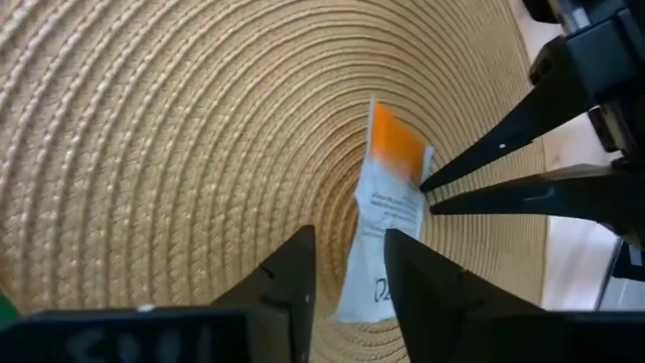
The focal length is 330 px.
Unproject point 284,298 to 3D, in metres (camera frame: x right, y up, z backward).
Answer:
(-0.008, -0.022, -0.062)

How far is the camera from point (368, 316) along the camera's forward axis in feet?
0.462

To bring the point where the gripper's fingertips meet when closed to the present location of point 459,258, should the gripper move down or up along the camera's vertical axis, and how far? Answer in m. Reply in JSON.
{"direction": "down", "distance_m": 0.023}

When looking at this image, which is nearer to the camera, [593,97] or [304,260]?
[304,260]

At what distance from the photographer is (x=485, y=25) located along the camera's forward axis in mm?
199

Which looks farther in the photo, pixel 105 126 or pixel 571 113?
pixel 571 113

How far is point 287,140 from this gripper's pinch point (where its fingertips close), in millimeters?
43

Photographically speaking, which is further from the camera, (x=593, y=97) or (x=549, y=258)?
(x=549, y=258)

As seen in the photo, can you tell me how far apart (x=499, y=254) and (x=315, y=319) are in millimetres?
147

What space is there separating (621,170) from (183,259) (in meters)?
0.157

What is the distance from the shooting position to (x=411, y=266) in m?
0.082

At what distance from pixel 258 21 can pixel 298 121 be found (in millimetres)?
36

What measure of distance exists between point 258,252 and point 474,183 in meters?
0.140

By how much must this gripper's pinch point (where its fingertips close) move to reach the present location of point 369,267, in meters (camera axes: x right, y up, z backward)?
(0.009, -0.017, -0.031)

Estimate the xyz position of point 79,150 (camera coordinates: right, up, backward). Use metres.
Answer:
(-0.062, 0.008, -0.081)

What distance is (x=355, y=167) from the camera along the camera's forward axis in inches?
5.38

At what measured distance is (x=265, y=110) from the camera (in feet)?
0.368

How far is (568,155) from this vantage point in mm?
289

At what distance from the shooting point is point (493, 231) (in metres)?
0.208

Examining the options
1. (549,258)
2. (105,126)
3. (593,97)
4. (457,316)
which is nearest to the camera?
(457,316)

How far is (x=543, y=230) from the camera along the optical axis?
0.843 ft

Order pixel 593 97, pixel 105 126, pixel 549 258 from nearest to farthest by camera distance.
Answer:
pixel 105 126
pixel 593 97
pixel 549 258

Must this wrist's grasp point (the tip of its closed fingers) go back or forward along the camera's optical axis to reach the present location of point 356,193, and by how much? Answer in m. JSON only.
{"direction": "forward", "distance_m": 0.027}

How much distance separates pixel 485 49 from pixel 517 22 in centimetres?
5.1

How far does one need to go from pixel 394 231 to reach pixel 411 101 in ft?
0.265

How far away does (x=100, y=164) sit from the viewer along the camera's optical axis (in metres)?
0.084

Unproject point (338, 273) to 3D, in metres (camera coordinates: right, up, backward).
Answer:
(0.005, -0.036, -0.131)
